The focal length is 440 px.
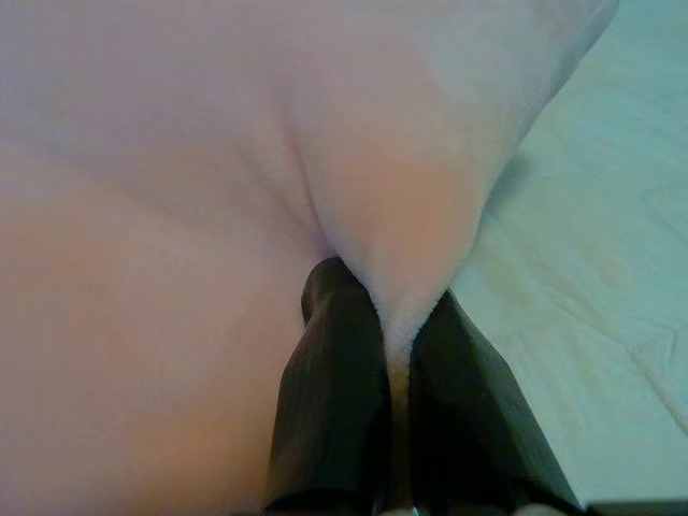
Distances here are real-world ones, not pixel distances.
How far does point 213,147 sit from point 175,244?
24 millimetres

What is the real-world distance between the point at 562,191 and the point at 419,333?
28.1cm

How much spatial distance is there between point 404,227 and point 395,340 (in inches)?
0.81

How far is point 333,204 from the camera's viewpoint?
0.279 feet

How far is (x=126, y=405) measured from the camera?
0.276ft

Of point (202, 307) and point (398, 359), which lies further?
point (202, 307)

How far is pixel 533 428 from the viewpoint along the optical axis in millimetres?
62

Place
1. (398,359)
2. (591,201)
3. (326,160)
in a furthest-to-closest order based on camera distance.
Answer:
(591,201) → (326,160) → (398,359)

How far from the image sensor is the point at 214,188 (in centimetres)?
10.3

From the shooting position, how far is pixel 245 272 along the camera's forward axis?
0.329 feet

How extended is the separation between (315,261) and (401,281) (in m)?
0.030

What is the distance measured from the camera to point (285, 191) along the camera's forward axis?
97 mm

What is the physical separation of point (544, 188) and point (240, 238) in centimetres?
26.3

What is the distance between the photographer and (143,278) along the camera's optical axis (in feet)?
0.322

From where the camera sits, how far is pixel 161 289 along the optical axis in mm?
97

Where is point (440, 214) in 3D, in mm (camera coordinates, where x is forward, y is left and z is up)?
(78, -18, 8)

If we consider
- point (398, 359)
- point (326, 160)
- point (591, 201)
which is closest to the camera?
point (398, 359)

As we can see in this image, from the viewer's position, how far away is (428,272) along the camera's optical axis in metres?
0.070

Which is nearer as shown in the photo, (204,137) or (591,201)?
(204,137)

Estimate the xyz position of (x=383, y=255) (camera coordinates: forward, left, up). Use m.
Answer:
(0.073, -0.007, 0.001)

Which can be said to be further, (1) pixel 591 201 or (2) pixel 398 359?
(1) pixel 591 201

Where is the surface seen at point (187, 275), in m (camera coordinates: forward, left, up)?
(0.100, 0.035, -0.004)

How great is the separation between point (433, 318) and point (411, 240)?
0.015 metres
